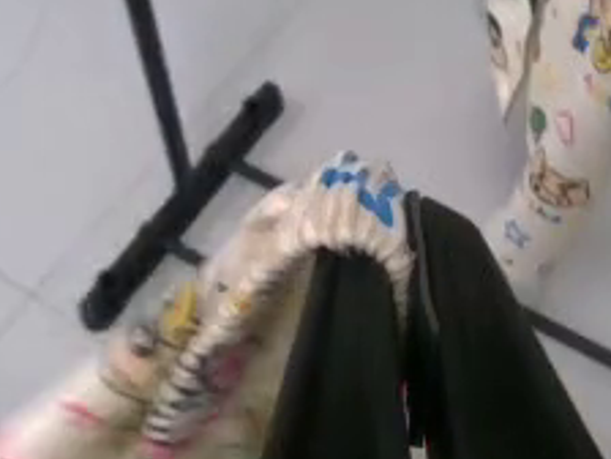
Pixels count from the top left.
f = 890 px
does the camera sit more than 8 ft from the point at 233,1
no
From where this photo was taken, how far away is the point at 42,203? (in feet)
3.7 ft
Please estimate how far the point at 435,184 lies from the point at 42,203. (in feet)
1.7 ft
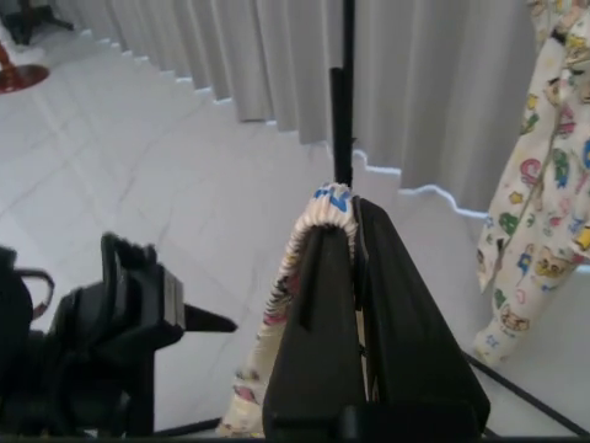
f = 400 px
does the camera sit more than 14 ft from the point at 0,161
no
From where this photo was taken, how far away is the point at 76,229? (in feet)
5.0 ft
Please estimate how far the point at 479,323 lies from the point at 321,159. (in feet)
3.1 ft
